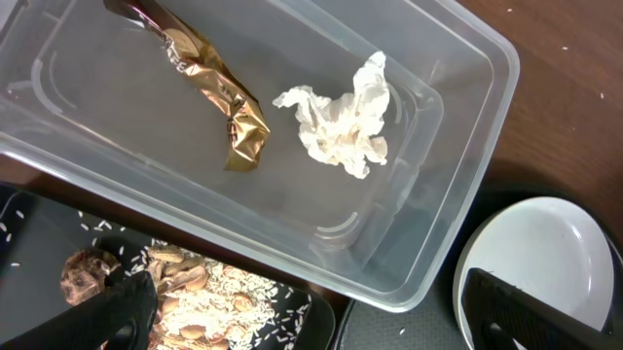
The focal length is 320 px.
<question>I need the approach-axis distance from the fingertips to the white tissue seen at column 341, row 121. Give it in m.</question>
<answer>0.163 m</answer>
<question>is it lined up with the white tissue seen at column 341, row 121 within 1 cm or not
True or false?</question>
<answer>false</answer>
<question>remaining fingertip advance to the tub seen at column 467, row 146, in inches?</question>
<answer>5.1 in</answer>
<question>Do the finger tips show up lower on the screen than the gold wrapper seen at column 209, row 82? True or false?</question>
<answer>true</answer>
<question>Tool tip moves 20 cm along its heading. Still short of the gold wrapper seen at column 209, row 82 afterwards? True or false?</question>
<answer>false</answer>
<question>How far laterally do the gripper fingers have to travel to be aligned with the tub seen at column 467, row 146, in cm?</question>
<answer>10.5 cm right</answer>
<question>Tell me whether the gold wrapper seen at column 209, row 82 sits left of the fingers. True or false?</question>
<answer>true</answer>
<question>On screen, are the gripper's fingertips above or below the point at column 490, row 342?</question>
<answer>above</answer>
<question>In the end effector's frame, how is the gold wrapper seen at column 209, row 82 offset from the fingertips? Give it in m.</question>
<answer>0.075 m left, then 0.032 m up, then 0.168 m forward</answer>
